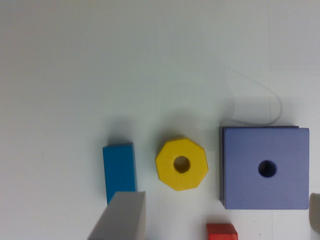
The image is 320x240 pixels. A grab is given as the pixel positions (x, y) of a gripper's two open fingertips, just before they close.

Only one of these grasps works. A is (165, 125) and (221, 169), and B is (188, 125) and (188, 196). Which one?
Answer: B

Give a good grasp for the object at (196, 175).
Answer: [[154, 137], [208, 184]]

